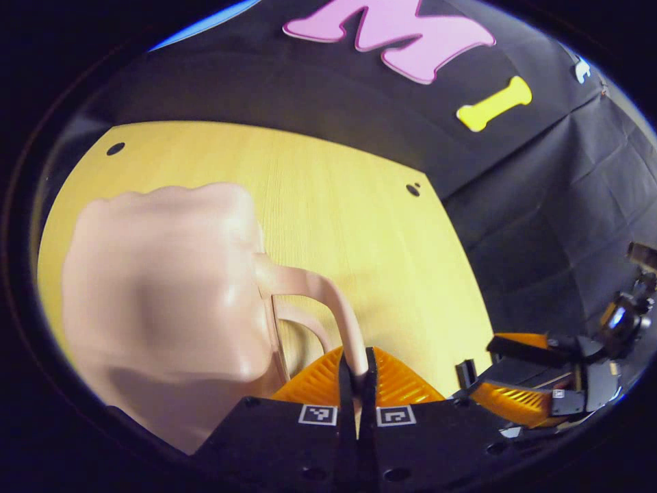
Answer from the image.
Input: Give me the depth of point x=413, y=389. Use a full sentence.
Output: The picture puts point x=413, y=389 at a depth of 7.5 cm.
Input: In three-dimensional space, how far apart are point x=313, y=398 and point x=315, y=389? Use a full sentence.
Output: The straight-line distance between point x=313, y=398 and point x=315, y=389 is 0.8 cm.
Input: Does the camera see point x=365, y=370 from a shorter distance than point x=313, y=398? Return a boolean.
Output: false
